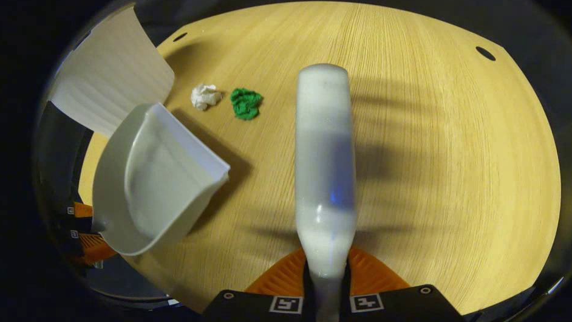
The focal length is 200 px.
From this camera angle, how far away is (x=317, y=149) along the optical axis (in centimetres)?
10.1

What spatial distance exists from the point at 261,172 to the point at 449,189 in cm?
18.0

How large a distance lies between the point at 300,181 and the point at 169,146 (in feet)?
0.695

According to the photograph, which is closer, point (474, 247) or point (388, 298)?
point (388, 298)

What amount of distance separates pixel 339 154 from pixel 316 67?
6.8 cm

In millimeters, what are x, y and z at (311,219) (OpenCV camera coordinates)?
(12, 32, 94)

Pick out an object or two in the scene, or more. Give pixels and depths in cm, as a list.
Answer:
- dustpan [153,181]: 22.1 cm
- white ball [206,97]: 22.4 cm
- small broom [323,157]: 9.9 cm

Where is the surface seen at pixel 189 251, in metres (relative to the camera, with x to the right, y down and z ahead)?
(-0.110, 0.107, 0.178)

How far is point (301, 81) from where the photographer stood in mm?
118

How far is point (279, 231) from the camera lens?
0.164 meters

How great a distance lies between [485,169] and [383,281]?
7.06 inches

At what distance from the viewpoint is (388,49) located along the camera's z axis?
8.73 inches

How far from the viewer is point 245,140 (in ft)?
0.679

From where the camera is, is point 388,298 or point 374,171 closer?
point 388,298

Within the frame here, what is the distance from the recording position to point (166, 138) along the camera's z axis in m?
0.238

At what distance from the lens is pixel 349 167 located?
99 mm

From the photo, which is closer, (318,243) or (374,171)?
(318,243)

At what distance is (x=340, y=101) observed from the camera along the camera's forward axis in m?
0.108
